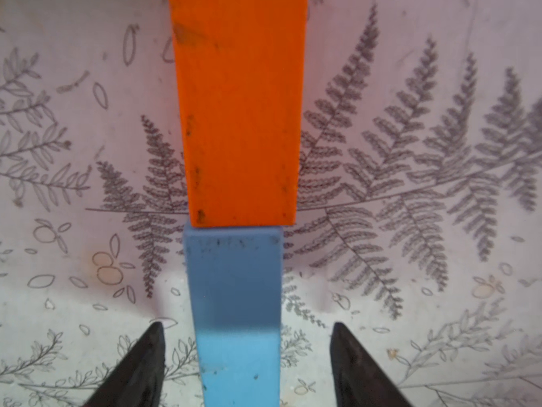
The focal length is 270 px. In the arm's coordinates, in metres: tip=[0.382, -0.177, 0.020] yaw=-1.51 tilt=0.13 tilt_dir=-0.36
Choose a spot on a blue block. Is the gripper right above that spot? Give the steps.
Blue block: pixel (236, 297)
Spot straight below the gripper: (250, 332)
Offset right in the image ≈ -0.005 m
Offset up in the image ≈ 0.022 m
Image right, in the arm's axes = (cos(yaw), sin(yaw)) = (cos(-1.51), sin(-1.51)) = (0.061, -0.998)
Image up, in the arm's axes = (-sin(yaw), cos(yaw)) = (0.998, 0.061)
Move = offset right × image right + offset up × image up = -0.005 × (0.061, -0.998) + 0.022 × (0.998, 0.061) = (0.022, 0.006) m
New position = tip + move = (0.382, -0.177) + (0.022, 0.006) = (0.404, -0.171) m
Distance to move = √(0.022² + 0.006²) = 0.023 m
Lined up (within 0.02 m)? 0.023 ≥ 0.02, so no
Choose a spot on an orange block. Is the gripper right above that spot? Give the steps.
Orange block: pixel (237, 76)
Spot straight below the gripper: (250, 332)
Offset right in the image ≈ -0.003 m
Offset up in the image ≈ 0.079 m
Image right, in the arm's axes = (cos(yaw), sin(yaw)) = (cos(-1.51), sin(-1.51)) = (0.061, -0.998)
Image up, in the arm's axes = (-sin(yaw), cos(yaw)) = (0.998, 0.061)
Move = offset right × image right + offset up × image up = -0.003 × (0.061, -0.998) + 0.079 × (0.998, 0.061) = (0.079, 0.008) m
New position = tip + move = (0.382, -0.177) + (0.079, 0.008) = (0.461, -0.169) m
Distance to move = √(0.079² + 0.008²) = 0.079 m
Lined up (within 0.02 m)? 0.079 ≥ 0.02, so no
